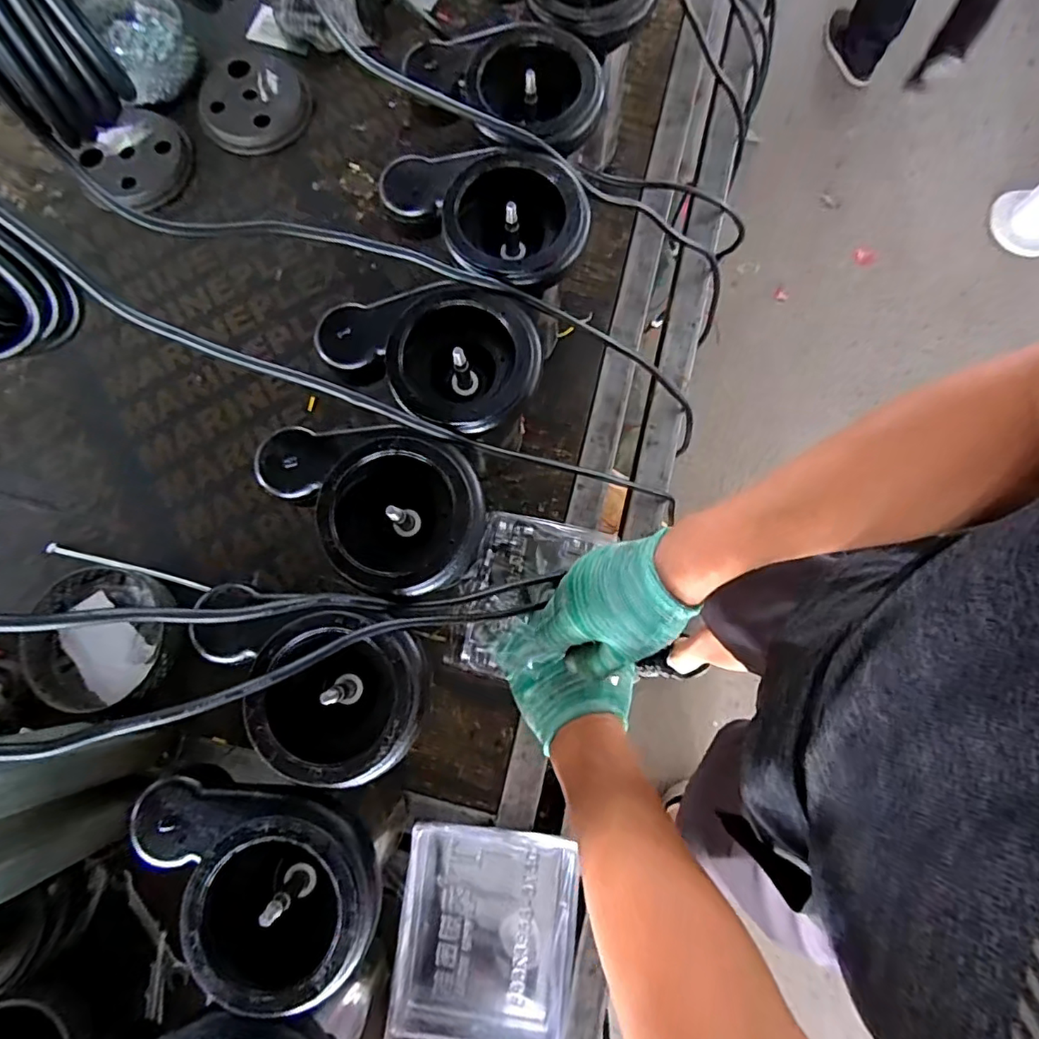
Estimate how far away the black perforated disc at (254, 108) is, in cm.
67.0
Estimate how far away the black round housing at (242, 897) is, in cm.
37.2
